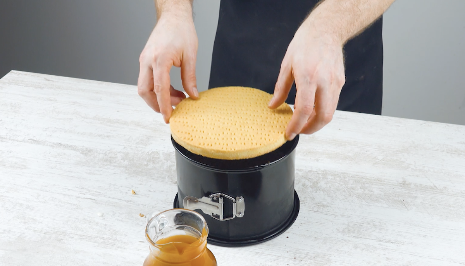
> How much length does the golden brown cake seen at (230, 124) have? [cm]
16.9 centimeters
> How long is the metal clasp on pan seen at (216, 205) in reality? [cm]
8.8 centimeters
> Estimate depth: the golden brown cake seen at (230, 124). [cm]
96.3 centimeters
